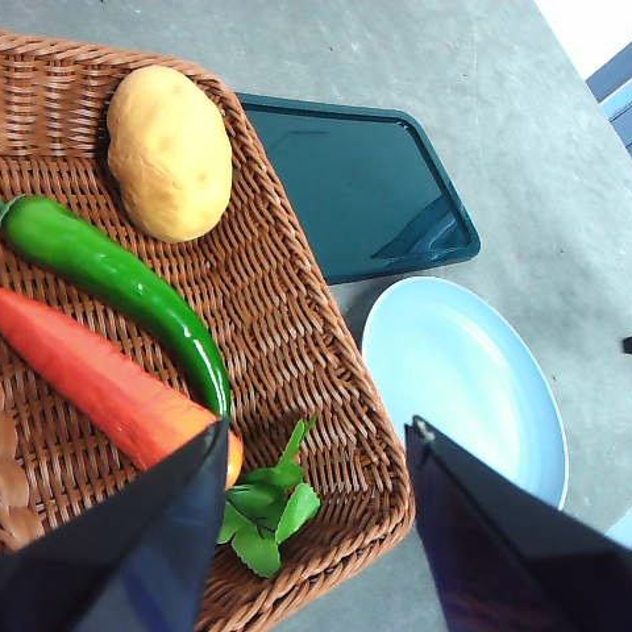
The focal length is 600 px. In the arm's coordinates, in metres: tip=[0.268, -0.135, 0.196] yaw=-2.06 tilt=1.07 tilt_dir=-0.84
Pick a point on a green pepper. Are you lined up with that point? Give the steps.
Green pepper: pixel (113, 275)
Spot straight below the gripper: (96, 585)
Offset right in the picture ≈ -0.030 m (measured parallel to the ground, though from here the point appears right of the landing spot)
Offset up in the picture ≈ 0.128 m
Picture right, in the arm's axes = (cos(yaw), sin(yaw)) = (cos(-2.06), sin(-2.06)) = (-0.470, -0.883)
Picture up, in the arm's axes = (-sin(yaw), cos(yaw)) = (0.883, -0.470)
Move = offset right * picture right + offset up * picture up = -0.030 * (-0.470, -0.883) + 0.128 * (0.883, -0.470) = (0.127, -0.034) m
Goal = tip + move = (0.268, -0.135) + (0.127, -0.034) = (0.395, -0.169) m
Length of the move = sqrt(0.127^2 + (-0.034)^2) = 0.131 m
Lined up (within 0.02 m)? 0.131 >= 0.02, so no
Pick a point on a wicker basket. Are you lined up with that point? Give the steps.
Wicker basket: pixel (324, 356)
Spot straight below the gripper: (96, 585)
Offset right in the picture ≈ 0.085 m
Offset up in the picture ≈ 0.114 m
Picture right, in the arm's axes = (cos(yaw), sin(yaw)) = (cos(-2.06), sin(-2.06)) = (-0.470, -0.883)
Picture up, in the arm's axes = (-sin(yaw), cos(yaw)) = (0.883, -0.470)
Move = offset right * picture right + offset up * picture up = 0.085 * (-0.470, -0.883) + 0.114 * (0.883, -0.470) = (0.061, -0.129) m
Goal = tip + move = (0.268, -0.135) + (0.061, -0.129) = (0.329, -0.264) m
Length of the move = sqrt(0.061^2 + (-0.129)^2) = 0.143 m
Lined up (within 0.02 m)? 0.143 >= 0.02, so no
